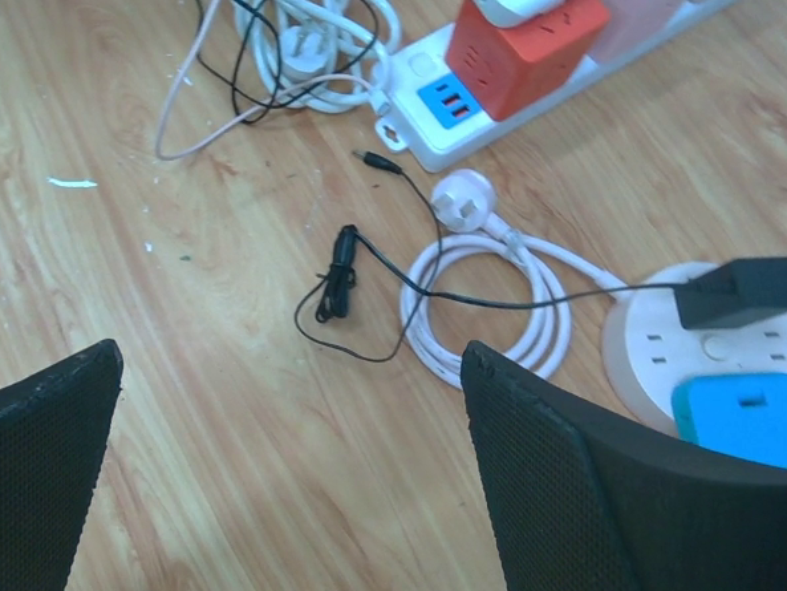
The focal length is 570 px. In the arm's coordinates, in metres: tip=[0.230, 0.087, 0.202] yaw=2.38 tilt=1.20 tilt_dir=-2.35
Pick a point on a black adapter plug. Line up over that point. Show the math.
Black adapter plug: at (753, 290)
Going straight down, the gripper lands at: (288, 422)
Gap right in the picture ≈ 0.223 m
Gap up in the picture ≈ 0.055 m
Picture right, in the arm's axes = (cos(yaw), sin(yaw)) = (cos(2.38), sin(2.38)) = (-0.724, 0.690)
Picture up, in the arm's axes = (-sin(yaw), cos(yaw)) = (-0.690, -0.724)
Move = gap right × picture right + gap up × picture up = 0.223 × (-0.724, 0.690) + 0.055 × (-0.690, -0.724) = (-0.199, 0.114) m
New position = tip + move = (0.230, 0.087) + (-0.199, 0.114) = (0.031, 0.201) m
Length of the move = √((-0.199)² + 0.114²) = 0.229 m
Already lined up (within 0.02 m)? 0.229 ≥ 0.02, so no
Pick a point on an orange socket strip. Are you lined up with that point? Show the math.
Orange socket strip: at (510, 64)
Going straight down, the gripper lands at: (288, 422)
Gap right in the picture ≈ 0.119 m
Gap up in the picture ≈ 0.184 m
Picture right, in the arm's axes = (cos(yaw), sin(yaw)) = (cos(2.38), sin(2.38)) = (-0.724, 0.690)
Picture up, in the arm's axes = (-sin(yaw), cos(yaw)) = (-0.690, -0.724)
Move = gap right × picture right + gap up × picture up = 0.119 × (-0.724, 0.690) + 0.184 × (-0.690, -0.724) = (-0.213, -0.051) m
New position = tip + move = (0.230, 0.087) + (-0.213, -0.051) = (0.017, 0.036) m
Length of the move = √((-0.213)² + (-0.051)²) = 0.219 m
Lined up (within 0.02 m)? 0.219 ≥ 0.02, so no
